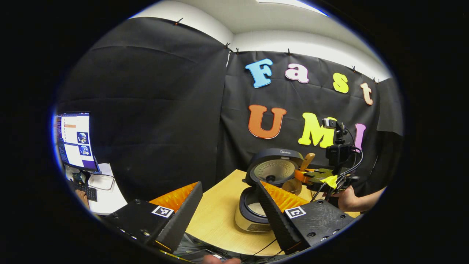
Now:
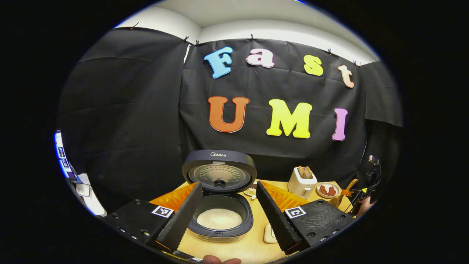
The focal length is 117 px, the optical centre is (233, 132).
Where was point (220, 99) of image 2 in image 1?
[260, 108]
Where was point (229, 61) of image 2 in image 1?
[269, 73]
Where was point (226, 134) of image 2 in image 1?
[263, 140]
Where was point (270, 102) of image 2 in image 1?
[303, 114]
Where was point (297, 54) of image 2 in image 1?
[327, 71]
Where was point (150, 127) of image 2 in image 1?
[193, 125]
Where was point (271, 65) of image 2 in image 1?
[306, 81]
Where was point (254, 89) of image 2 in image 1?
[291, 101]
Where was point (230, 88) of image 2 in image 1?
[269, 98]
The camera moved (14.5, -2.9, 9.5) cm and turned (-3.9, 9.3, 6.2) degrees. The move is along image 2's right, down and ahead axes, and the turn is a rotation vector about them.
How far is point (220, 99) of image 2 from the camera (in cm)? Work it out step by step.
Same point in image 1: (260, 108)
Lens distortion: too large to triangulate
Depth ≈ 87.1 cm
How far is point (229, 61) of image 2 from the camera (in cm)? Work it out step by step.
Same point in image 1: (269, 73)
Lens distortion: too large to triangulate
Depth ≈ 80.2 cm
